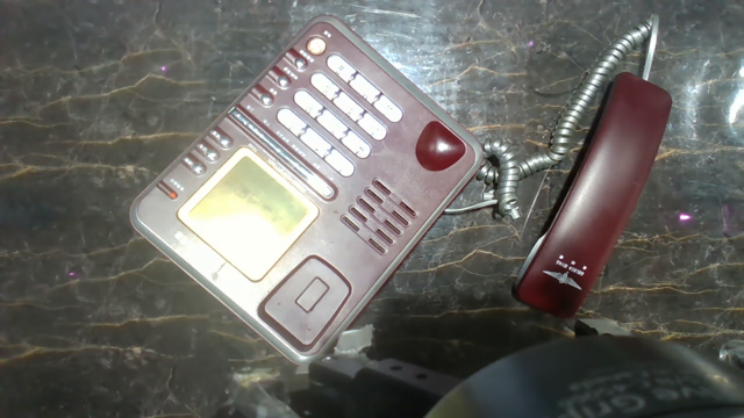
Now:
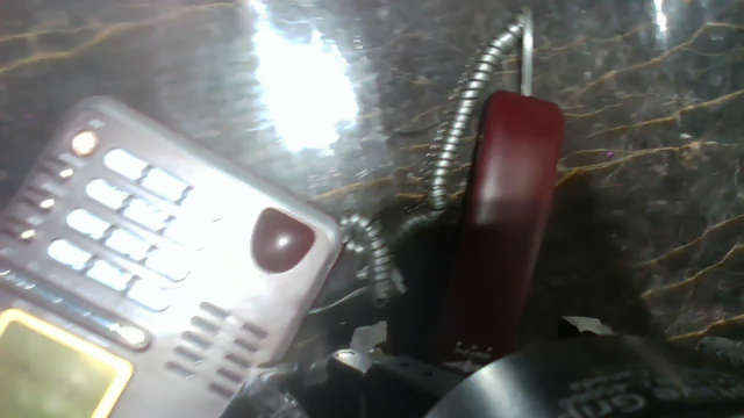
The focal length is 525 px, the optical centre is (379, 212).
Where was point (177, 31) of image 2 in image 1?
out of view
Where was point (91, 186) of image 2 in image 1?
[315, 77]
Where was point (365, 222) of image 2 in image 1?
[504, 148]
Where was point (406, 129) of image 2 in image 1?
[543, 90]
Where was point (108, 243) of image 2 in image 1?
[319, 119]
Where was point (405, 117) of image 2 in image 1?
[544, 81]
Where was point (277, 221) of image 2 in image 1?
[439, 132]
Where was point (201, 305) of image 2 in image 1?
[374, 180]
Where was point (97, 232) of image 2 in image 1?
[313, 110]
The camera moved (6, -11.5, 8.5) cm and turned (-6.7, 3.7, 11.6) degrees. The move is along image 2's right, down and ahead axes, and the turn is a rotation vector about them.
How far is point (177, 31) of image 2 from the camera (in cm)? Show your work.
Same point in image 1: out of view, so can't triangulate
Depth: about 30.9 cm
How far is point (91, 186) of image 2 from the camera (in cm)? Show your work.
Same point in image 1: (315, 77)
Lens distortion: small
With the camera's turn undone = (315, 77) rotated by (6.7, -3.7, -11.6) degrees = (244, 28)
Shift in y = 28 - 186 = -158 px
Pixels from centre = 28 - 212 = -184 px
Depth = (focal length * move down - pixels from centre * move ahead) / shift = (525 * (-11.5) - (-184) * 8.5) / (-158) = (-6037.5 - (-1564)) / (-158) = -4473.5 / (-158) = 28.3 cm
